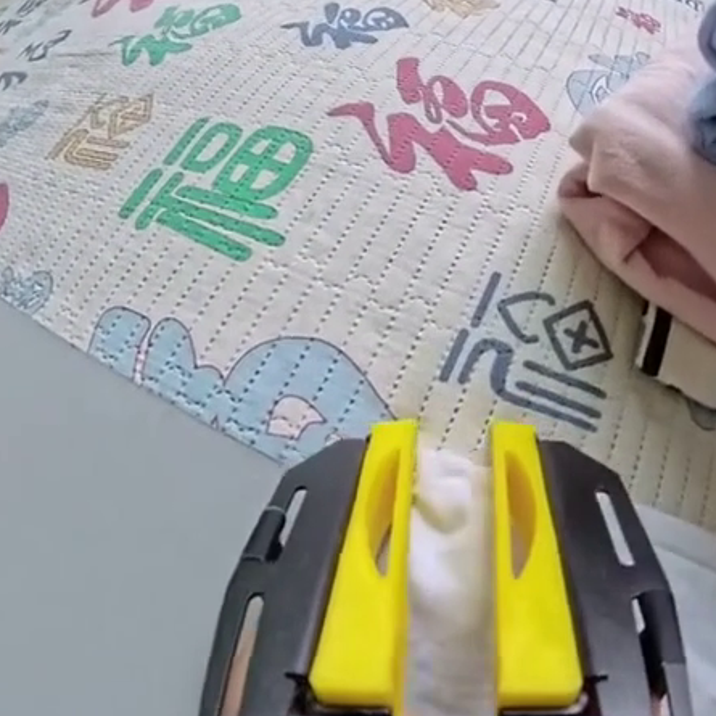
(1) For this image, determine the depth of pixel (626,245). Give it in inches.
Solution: It's roughly 6.5 inches from the lens.
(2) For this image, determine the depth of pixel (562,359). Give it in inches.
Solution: It's roughly 6.6 inches from the lens.
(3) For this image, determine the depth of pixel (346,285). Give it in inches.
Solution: It's roughly 7.4 inches from the lens.
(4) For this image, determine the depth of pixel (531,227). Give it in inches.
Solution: It's roughly 7.7 inches from the lens.
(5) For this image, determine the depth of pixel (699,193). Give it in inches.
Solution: It's roughly 5.4 inches from the lens.
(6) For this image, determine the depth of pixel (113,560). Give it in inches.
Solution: It's roughly 5.6 inches from the lens.
